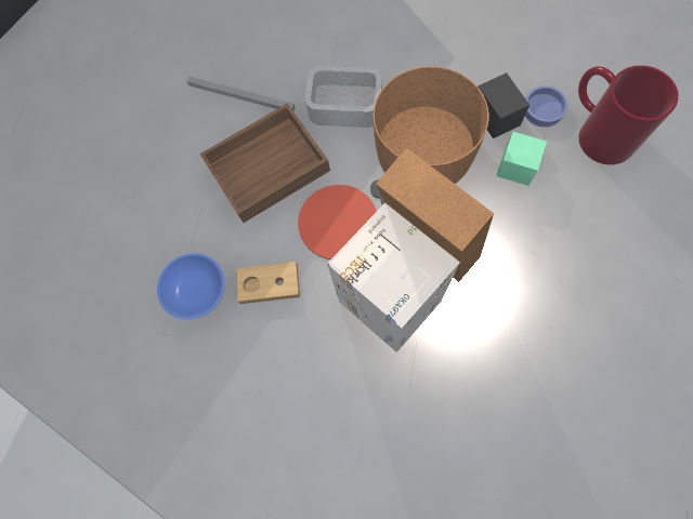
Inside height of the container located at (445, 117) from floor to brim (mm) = 76
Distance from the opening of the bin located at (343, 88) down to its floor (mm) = 30
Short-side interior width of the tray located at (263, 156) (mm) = 92
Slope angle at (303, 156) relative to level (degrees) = 0
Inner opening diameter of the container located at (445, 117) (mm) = 131
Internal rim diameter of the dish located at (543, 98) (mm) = 47
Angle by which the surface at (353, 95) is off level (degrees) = 0
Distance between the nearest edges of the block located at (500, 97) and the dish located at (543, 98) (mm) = 12
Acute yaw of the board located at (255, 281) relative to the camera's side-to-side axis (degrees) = 6
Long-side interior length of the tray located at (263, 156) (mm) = 123
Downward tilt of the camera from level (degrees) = 72
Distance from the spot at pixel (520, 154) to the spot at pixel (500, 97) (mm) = 78
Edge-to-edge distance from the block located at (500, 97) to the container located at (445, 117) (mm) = 19
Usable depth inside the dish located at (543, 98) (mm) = 11
